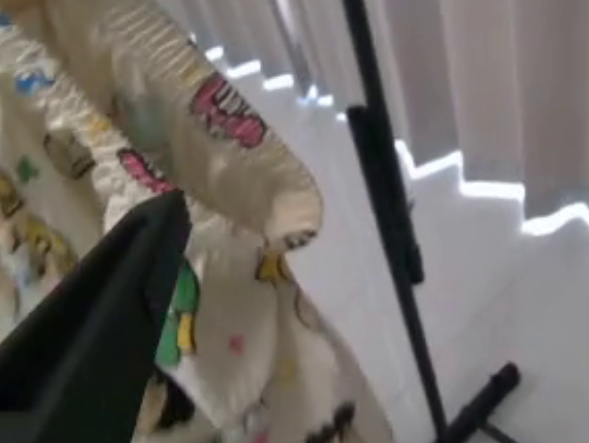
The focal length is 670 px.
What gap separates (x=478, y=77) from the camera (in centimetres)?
148.0

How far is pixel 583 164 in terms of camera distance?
56.81 inches

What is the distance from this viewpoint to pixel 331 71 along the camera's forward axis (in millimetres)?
1908

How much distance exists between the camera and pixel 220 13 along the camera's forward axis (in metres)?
2.20

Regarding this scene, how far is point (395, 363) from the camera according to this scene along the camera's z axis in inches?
52.00

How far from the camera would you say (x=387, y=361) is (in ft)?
4.37

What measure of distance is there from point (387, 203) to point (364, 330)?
63.9 centimetres

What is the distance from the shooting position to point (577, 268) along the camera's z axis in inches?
52.54

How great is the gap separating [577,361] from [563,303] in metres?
0.13

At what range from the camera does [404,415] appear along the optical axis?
1.24 metres

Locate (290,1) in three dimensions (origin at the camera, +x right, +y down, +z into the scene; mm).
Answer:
(-9, -607, 1858)

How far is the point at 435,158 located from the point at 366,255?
34.2 cm

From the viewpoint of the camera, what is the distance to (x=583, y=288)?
4.253 ft

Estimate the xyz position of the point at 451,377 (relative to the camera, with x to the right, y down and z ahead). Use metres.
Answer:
(0.302, 0.300, 1.264)

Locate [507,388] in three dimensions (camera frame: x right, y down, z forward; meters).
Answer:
(0.394, 0.309, 1.203)
